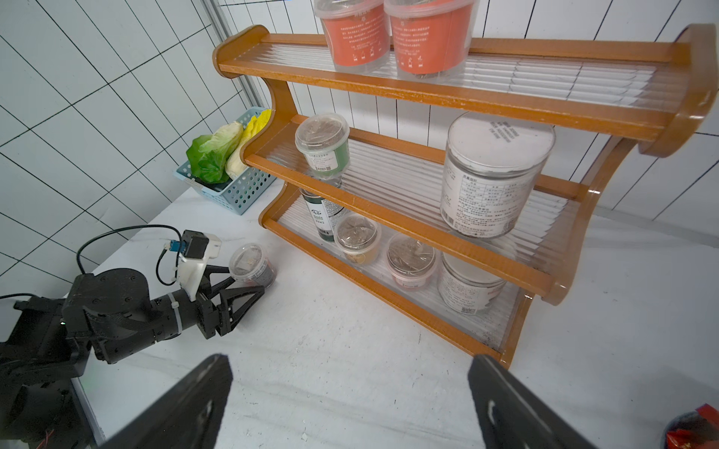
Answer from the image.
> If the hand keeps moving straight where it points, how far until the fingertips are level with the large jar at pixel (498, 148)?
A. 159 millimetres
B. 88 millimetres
A
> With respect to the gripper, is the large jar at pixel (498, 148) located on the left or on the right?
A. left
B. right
B
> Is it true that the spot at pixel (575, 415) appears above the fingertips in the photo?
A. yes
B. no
B
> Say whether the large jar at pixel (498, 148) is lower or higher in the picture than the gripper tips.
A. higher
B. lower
A
